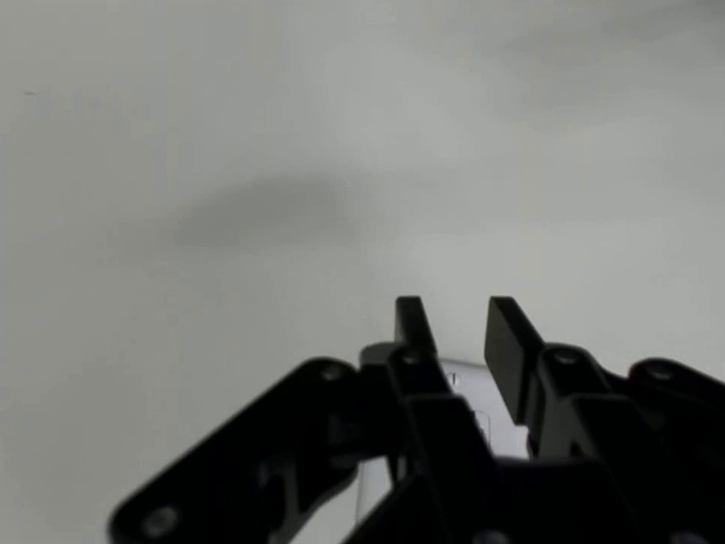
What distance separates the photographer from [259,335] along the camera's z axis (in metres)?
0.29

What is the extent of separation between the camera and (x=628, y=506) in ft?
0.26

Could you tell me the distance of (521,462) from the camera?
97 mm

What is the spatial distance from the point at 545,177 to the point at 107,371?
26.8 cm

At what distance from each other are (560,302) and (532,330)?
0.18 m

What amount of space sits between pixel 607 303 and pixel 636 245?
4.1 cm

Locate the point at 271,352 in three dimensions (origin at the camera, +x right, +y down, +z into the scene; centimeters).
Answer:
(-4.9, 4.3, 29.4)

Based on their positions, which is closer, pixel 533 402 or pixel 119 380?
pixel 533 402

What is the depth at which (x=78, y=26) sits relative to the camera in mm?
341

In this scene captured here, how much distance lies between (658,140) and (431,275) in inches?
6.30

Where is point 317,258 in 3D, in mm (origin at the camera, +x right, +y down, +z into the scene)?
(-25, -7, 308)

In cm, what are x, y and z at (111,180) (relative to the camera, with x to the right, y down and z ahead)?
(-14.5, -5.3, 31.8)

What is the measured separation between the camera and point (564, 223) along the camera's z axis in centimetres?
32.3

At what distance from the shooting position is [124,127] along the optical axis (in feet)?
1.08

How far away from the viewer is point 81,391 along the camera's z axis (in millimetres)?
289

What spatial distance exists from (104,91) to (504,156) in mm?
244

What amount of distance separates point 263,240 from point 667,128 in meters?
0.25

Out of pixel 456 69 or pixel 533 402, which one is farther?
pixel 456 69

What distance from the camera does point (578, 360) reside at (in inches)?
5.05

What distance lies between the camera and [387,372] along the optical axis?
0.12 m

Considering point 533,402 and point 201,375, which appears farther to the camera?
point 201,375
